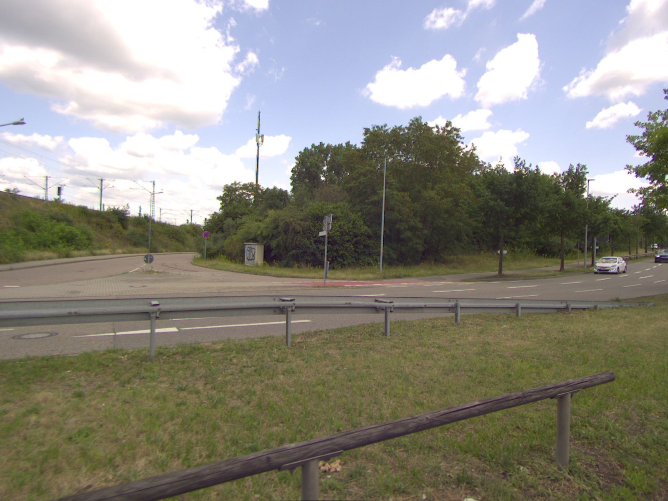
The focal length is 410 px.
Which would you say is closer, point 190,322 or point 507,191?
point 190,322

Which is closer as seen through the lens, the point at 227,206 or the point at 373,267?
the point at 373,267

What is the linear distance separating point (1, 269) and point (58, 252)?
12072 millimetres

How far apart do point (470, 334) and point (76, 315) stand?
625 cm

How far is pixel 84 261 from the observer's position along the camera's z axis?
30.8 metres

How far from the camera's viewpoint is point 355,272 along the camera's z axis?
29575 mm

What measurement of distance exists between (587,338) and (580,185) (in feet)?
114

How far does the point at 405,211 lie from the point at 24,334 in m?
31.4

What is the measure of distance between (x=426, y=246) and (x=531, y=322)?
113 ft

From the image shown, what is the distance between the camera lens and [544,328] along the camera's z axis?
25.3 feet

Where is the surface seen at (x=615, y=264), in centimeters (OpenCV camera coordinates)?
(2481, 119, 3666)

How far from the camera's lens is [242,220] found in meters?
44.2

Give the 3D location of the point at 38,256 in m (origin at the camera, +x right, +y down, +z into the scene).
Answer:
(-22.10, 0.42, 30.39)

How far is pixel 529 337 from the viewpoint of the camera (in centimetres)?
716

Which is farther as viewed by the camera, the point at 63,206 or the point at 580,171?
the point at 63,206

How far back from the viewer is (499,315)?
9.41 m

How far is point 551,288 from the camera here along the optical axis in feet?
60.6

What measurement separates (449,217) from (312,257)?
44.8 feet

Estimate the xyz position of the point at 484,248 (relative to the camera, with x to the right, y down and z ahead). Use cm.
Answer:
(2047, -32, 5652)

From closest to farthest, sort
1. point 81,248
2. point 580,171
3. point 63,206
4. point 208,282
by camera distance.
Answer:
point 208,282 < point 580,171 < point 81,248 < point 63,206

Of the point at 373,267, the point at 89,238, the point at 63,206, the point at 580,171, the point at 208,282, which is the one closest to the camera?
the point at 208,282

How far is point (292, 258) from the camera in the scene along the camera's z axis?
34.0 meters

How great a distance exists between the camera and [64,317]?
5.46 metres
